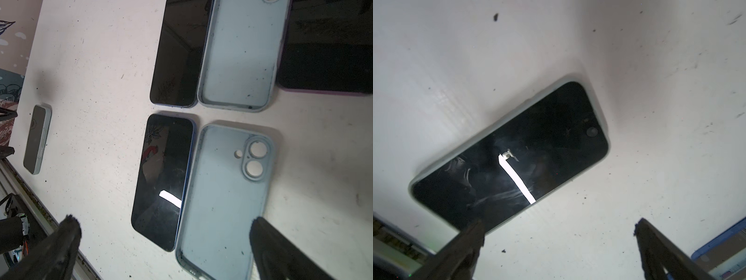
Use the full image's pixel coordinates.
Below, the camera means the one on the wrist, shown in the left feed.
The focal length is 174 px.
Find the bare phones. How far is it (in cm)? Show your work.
Position in the image: (160, 183)
Opposite edges: (151, 240), (174, 116)
Size in the image = √((174 - 151)² + (240 - 116)²) = 126 px
Physical size ≈ 14.6 cm
Distance from the camera = focal length · physical size / size in the image = 174 · 14.6 / 126 = 20.2 cm
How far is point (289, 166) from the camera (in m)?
0.15
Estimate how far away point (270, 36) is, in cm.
17.2
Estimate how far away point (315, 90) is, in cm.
14.6
